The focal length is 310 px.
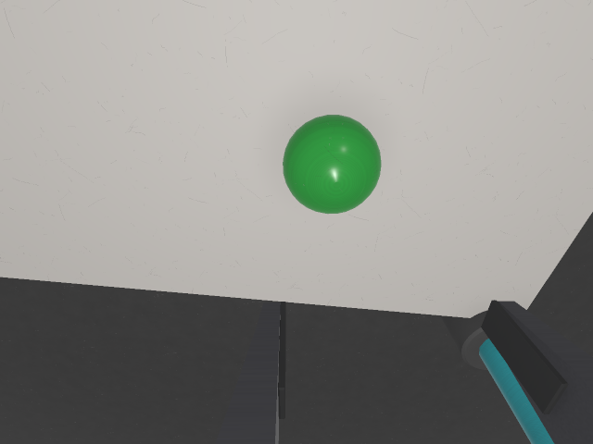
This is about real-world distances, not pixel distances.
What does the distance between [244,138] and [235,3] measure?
3.72 inches

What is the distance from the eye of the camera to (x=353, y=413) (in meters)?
1.777

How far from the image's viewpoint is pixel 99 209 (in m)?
0.298

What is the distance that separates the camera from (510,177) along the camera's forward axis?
28.4cm

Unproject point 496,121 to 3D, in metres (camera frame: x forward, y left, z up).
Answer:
(0.259, -0.166, 0.084)

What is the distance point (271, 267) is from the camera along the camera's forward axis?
13.12 inches

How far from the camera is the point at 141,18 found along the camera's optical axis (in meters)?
0.222

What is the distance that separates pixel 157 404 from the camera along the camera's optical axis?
67.74 inches

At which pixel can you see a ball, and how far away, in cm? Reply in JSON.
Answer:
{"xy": [332, 164], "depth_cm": 20.2}

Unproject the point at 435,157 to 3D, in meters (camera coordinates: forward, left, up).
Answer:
(0.274, -0.122, 0.057)

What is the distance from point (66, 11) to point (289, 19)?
0.158 meters

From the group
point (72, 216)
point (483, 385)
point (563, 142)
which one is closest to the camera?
point (563, 142)

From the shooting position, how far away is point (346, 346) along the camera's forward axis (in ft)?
4.897

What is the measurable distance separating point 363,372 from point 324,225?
1527 mm

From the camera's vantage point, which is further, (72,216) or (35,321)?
(35,321)

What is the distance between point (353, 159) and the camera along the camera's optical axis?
0.666 ft

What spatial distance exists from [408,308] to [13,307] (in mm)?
1706

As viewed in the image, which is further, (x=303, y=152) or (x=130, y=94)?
(x=130, y=94)
